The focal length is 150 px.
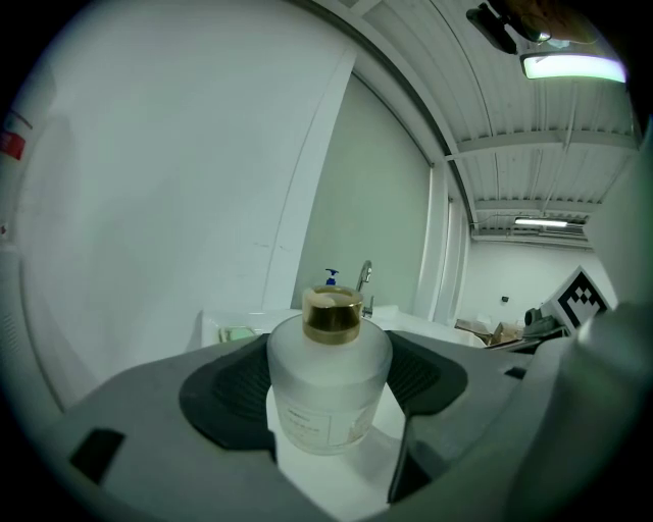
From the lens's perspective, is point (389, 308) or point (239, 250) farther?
point (389, 308)

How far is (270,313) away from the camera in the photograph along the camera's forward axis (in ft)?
1.455

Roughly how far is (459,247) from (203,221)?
315.4 cm

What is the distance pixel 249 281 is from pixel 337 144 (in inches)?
32.05

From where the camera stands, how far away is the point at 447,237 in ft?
7.568

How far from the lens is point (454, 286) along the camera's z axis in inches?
83.76

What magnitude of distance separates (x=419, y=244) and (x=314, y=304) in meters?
1.774

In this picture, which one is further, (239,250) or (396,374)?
(239,250)

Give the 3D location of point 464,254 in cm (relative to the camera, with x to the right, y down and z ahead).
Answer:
(291.8, -12.2, 267.8)

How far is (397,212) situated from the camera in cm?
115.0

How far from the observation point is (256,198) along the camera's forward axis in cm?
40.2

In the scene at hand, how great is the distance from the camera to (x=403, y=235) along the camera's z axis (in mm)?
1244

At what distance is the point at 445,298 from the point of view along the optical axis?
217.8cm

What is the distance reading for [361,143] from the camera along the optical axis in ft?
2.760

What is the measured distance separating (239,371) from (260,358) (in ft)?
0.051

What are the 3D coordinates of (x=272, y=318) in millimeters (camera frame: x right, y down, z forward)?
(-168, 178, 435)

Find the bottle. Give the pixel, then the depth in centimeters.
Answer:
[329,382], 5.4 centimeters

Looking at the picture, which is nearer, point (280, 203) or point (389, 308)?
point (280, 203)
